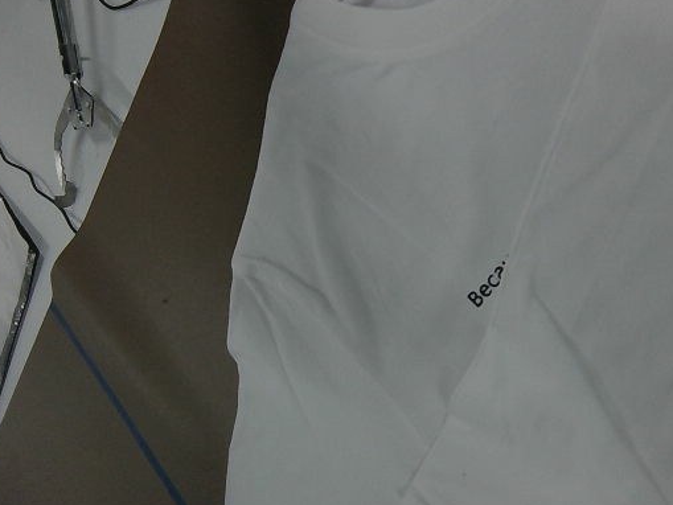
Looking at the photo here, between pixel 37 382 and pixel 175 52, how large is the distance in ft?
1.196

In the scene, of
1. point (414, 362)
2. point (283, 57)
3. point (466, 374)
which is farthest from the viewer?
point (283, 57)

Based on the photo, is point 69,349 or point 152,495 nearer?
point 152,495

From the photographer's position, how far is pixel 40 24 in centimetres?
72.6

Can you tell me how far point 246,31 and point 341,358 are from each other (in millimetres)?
215

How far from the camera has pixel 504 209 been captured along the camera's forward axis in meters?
0.300

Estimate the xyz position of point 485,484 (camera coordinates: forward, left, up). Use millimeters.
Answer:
(319, -79, -123)

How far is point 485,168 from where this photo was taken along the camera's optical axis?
0.998ft

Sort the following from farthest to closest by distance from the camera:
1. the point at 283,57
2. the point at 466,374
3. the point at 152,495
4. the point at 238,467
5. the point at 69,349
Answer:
the point at 69,349, the point at 152,495, the point at 238,467, the point at 283,57, the point at 466,374

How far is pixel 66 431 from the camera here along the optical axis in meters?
0.582

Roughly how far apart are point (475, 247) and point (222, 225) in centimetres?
19.0

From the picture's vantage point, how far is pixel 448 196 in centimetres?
31.8

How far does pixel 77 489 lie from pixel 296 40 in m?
0.468

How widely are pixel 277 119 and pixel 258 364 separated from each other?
163 mm

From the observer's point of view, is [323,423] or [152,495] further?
[152,495]

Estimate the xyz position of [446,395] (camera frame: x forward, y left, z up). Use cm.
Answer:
(33.0, -6.0, -7.8)

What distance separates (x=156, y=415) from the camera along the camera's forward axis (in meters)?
0.495

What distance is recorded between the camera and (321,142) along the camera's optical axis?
0.366 meters

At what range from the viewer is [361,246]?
0.355m

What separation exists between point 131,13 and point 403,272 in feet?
1.481

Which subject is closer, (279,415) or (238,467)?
(279,415)

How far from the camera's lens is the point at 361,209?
13.90 inches

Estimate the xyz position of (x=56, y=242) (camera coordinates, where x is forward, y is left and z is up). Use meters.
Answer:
(0.753, 0.337, 0.012)
